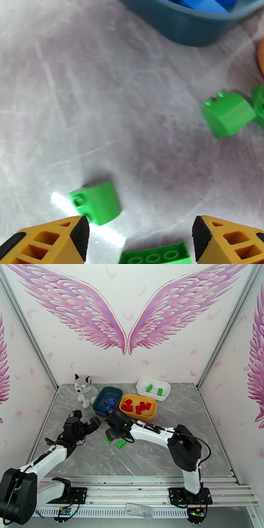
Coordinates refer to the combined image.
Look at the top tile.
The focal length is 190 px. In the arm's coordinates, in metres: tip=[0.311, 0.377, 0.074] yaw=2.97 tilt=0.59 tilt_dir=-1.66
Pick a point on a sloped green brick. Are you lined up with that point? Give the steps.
Sloped green brick: pixel (95, 202)
Going straight down, the gripper lands at: (146, 198)
Error right in the image ≈ -0.039 m
Error up in the image ≈ 0.000 m
Image right, in the arm's axes = (cos(yaw), sin(yaw)) = (cos(2.97), sin(2.97)) = (-0.985, 0.171)
Image up, in the arm's axes = (-sin(yaw), cos(yaw)) = (-0.171, -0.985)
Move = error right * image right + error up * image up = -0.039 * (-0.985, 0.171) + 0.000 * (-0.171, -0.985) = (0.038, -0.007) m
Target = tip + move = (0.311, 0.377) + (0.038, -0.007) = (0.349, 0.370) m
Length of the move = sqrt(0.038^2 + (-0.007)^2) = 0.039 m
Lined up (within 0.02 m)? 0.039 >= 0.02, so no
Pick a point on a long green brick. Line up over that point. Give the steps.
Long green brick: pixel (156, 258)
Going straight down, the gripper lands at: (146, 198)
Error right in the image ≈ 0.010 m
Error up in the image ≈ -0.057 m
Image right, in the arm's axes = (cos(yaw), sin(yaw)) = (cos(2.97), sin(2.97)) = (-0.985, 0.171)
Image up, in the arm's axes = (-sin(yaw), cos(yaw)) = (-0.171, -0.985)
Move = error right * image right + error up * image up = 0.010 * (-0.985, 0.171) + (-0.057) * (-0.171, -0.985) = (0.000, 0.058) m
Target = tip + move = (0.311, 0.377) + (0.000, 0.058) = (0.311, 0.435) m
Length of the move = sqrt(0.000^2 + 0.058^2) = 0.058 m
Lined up to begin with (within 0.02 m)? 0.058 >= 0.02, so no
